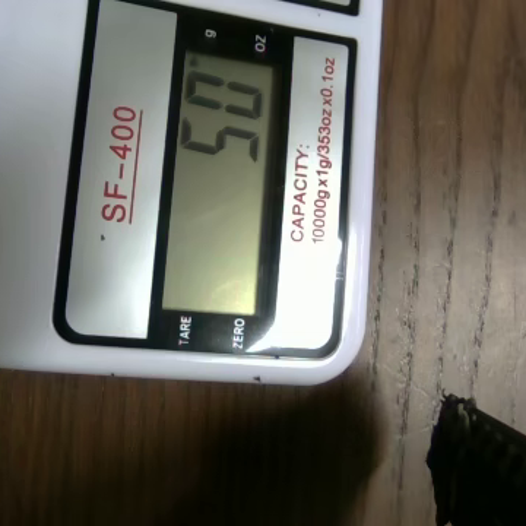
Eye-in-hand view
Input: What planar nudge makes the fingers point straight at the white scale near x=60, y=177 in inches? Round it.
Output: 1 inch to the left and 2 inches up
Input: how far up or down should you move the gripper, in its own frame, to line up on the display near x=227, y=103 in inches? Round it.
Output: 2 inches up
